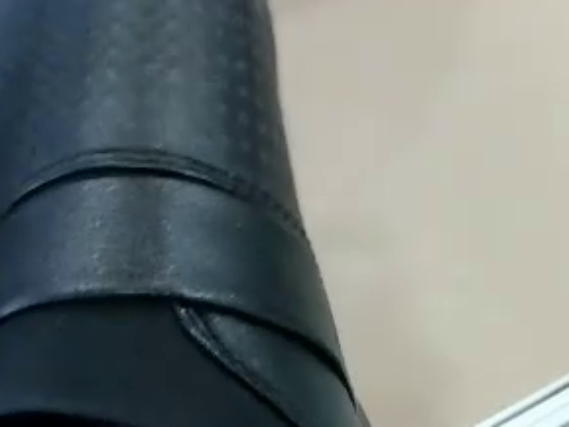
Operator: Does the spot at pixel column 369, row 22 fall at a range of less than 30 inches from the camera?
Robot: yes
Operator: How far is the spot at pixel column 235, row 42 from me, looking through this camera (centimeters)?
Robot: Approximately 14.3 centimeters.
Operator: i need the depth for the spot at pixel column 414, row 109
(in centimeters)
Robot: The spot at pixel column 414, row 109 sits about 43.0 centimeters away.
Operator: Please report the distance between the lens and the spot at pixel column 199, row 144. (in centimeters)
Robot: 12.8 centimeters.
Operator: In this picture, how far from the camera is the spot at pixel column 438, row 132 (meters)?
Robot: About 0.428 meters from the camera.
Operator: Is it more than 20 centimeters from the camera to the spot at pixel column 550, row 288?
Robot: yes
